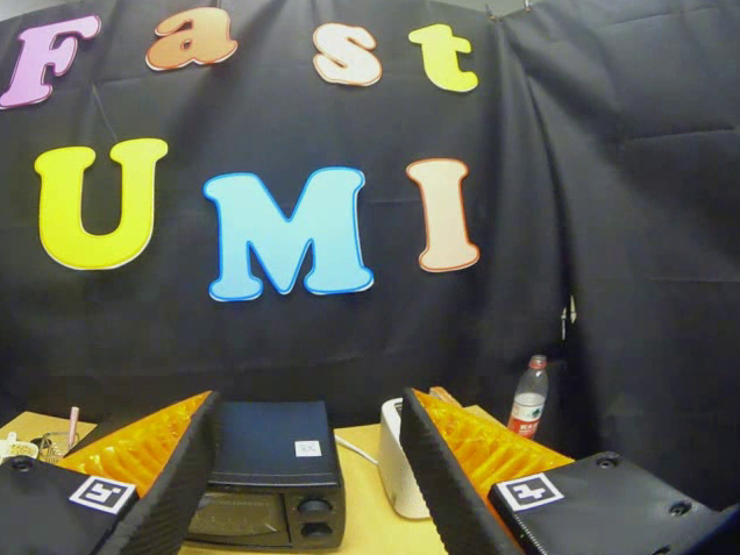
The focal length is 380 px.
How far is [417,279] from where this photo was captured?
3.078 feet

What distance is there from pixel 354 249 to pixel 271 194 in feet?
0.780

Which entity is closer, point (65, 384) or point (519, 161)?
point (65, 384)

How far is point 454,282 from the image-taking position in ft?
3.207

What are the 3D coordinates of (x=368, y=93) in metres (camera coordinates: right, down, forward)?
(0.009, -0.540, 0.877)

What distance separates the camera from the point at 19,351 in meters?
0.600

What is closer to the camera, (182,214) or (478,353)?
(182,214)

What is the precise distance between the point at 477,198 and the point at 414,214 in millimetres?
194

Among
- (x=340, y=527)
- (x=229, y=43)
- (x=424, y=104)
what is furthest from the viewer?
(x=424, y=104)

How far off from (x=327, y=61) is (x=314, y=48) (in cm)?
5.8

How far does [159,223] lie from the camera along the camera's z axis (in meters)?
0.732

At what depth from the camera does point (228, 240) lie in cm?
78.7

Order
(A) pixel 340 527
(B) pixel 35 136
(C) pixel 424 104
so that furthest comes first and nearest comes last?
(C) pixel 424 104
(B) pixel 35 136
(A) pixel 340 527

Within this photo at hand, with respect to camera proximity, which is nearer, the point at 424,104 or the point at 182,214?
the point at 182,214

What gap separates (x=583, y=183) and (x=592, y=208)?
8.1cm

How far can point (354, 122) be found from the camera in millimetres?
868

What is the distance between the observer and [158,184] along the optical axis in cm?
72.5

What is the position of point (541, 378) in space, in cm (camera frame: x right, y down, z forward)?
(33.1, 22.3, 65.3)

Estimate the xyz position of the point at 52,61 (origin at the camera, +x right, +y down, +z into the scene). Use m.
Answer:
(-0.830, -0.662, 0.581)

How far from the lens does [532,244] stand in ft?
3.197

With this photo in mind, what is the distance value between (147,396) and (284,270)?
0.472 meters

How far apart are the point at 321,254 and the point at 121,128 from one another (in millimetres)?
594

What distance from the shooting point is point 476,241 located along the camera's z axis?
3.216 ft
